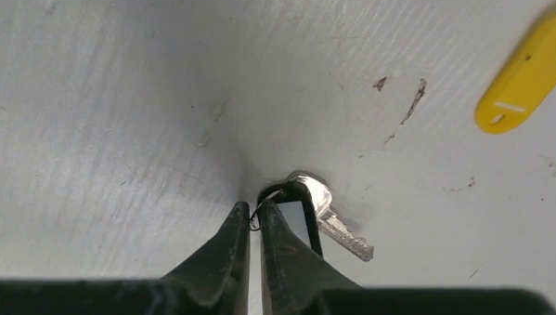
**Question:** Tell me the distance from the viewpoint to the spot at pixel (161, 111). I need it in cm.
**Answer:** 12.3 cm.

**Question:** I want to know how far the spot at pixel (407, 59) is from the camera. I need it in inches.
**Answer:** 5.1 in.

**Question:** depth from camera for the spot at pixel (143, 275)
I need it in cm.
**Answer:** 16.9 cm.

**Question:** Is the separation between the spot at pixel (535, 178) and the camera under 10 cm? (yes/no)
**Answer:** No.

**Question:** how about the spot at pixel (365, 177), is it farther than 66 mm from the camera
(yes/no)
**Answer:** Yes.

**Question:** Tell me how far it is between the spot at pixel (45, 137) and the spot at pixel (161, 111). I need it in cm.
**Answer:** 3.7 cm.

